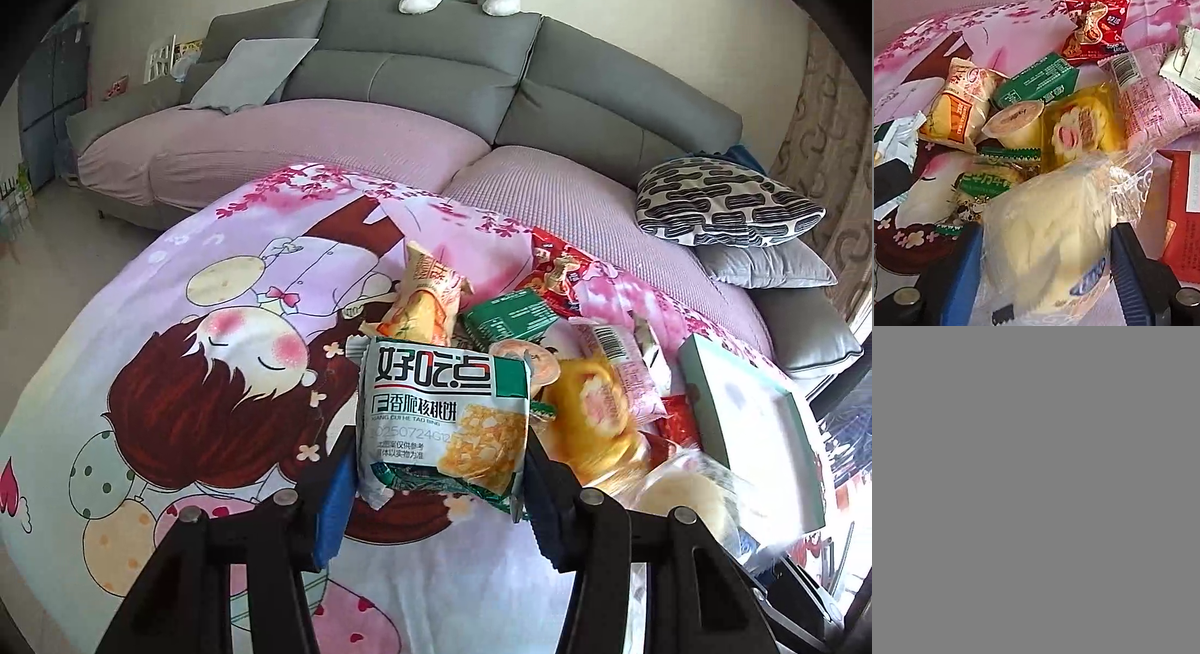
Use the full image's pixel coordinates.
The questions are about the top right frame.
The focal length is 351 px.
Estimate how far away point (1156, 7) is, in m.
0.352
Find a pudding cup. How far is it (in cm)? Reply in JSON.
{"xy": [1014, 124], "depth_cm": 24.7}
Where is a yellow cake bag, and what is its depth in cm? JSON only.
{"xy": [1083, 132], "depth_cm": 21.2}
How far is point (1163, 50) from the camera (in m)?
0.253
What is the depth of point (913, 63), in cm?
43.7
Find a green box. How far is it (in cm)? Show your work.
Position in the image: (1037, 81)
Opposite edges: (993, 100), (1075, 67)
Span in the image = √((1075 − 993)² + (100 − 67)²) = 88 px
Actual span ≈ 7.5 cm
Distance from the camera = focal length × actual span / span in the image = 351 × 7.5 / 88 = 29.9 cm
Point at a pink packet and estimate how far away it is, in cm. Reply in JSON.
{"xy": [1151, 101], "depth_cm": 21.9}
